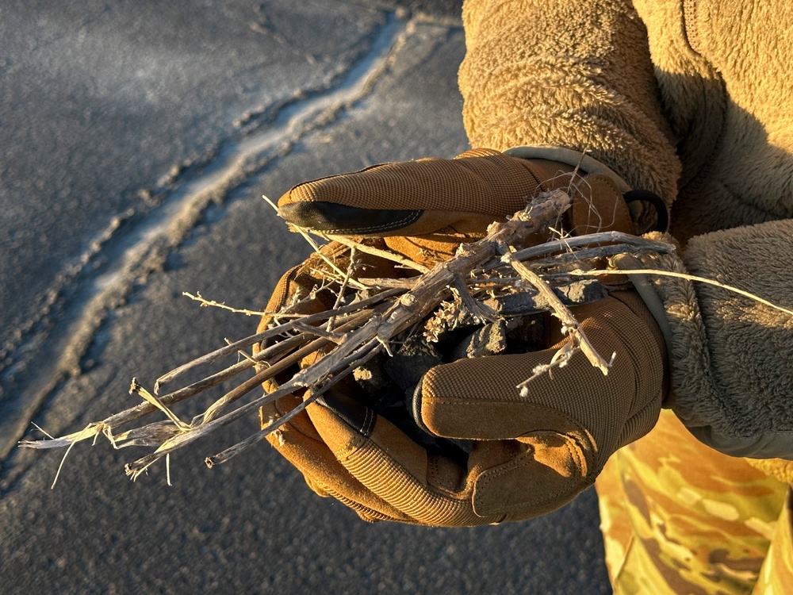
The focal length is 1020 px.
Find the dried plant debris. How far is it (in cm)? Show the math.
Pixel: (383, 333)
Opposite edges: (21, 443), (659, 243)
Apparent size = √((659 − 21)² + (443 − 243)²) = 669 px
True size ≈ 31.0 cm
Depth = focal length × true size / apparent size = 1020 × 31.0 / 669 = 47.3 cm
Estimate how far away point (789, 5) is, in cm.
48.3
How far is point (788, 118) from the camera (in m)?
0.502
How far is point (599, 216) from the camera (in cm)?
50.8
